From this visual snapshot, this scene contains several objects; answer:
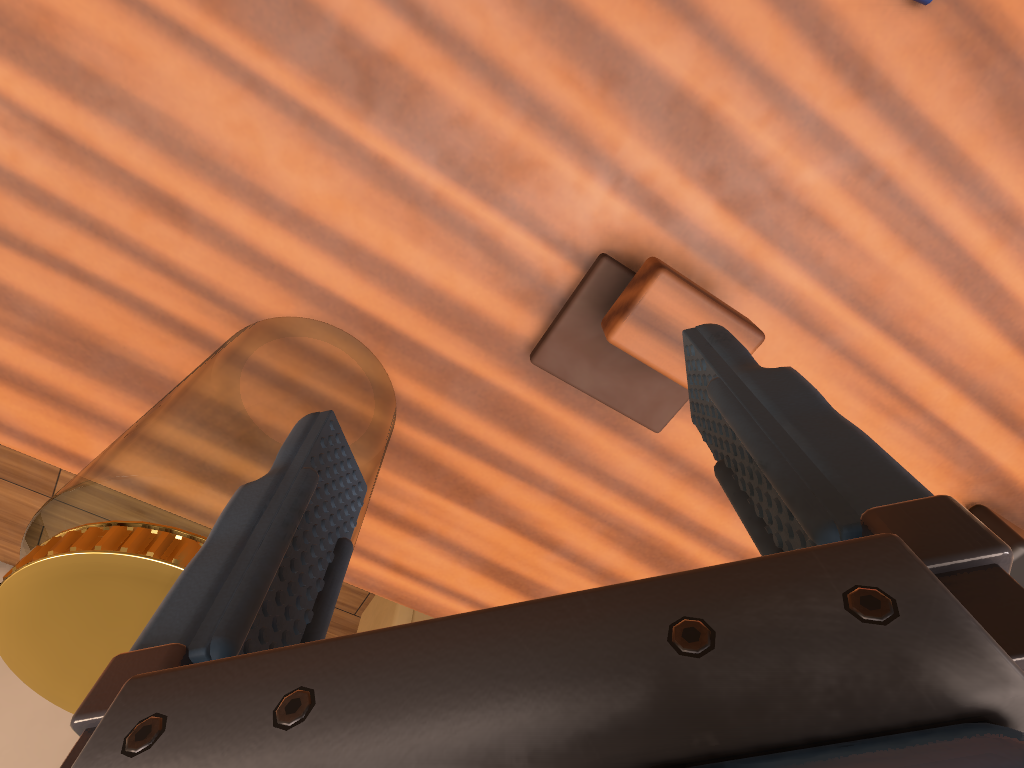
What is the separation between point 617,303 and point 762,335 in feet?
0.32

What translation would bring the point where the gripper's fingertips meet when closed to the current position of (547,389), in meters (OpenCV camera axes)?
(0.029, -0.004, 0.309)

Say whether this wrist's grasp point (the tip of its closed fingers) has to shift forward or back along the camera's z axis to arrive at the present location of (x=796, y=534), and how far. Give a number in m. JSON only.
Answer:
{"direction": "back", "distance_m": 0.061}

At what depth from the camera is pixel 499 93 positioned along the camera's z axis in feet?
1.18

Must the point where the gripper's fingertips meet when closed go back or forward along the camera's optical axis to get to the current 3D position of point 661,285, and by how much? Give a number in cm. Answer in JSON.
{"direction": "forward", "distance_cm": 19.5}

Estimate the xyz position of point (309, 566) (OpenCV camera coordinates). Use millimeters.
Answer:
(-44, 40, 120)

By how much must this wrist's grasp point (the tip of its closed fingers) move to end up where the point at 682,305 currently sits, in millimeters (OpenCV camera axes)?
(108, -58, 201)

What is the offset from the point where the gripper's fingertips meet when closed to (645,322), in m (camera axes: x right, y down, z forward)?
(0.086, -0.048, 0.206)

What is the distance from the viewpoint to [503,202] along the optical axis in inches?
15.43

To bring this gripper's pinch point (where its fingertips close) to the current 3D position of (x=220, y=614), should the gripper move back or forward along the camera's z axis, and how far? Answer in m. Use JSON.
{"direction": "back", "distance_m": 0.063}

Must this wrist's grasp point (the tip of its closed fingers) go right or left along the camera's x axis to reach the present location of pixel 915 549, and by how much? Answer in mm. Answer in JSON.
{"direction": "right", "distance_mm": 49}

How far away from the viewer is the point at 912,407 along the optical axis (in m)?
0.47

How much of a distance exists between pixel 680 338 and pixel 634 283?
0.155ft

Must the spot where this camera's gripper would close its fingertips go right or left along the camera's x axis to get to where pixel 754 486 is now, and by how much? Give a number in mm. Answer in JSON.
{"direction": "right", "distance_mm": 48}

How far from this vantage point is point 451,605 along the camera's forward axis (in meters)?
0.58

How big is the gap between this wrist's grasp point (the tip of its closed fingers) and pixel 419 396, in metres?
0.32

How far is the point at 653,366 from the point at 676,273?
6.3 cm

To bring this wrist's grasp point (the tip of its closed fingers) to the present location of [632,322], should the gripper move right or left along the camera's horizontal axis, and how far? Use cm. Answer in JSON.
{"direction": "right", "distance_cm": 7.7}

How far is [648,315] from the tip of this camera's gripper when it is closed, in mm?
228

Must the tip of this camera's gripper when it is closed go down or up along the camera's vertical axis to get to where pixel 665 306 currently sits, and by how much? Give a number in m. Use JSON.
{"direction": "up", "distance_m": 0.058}
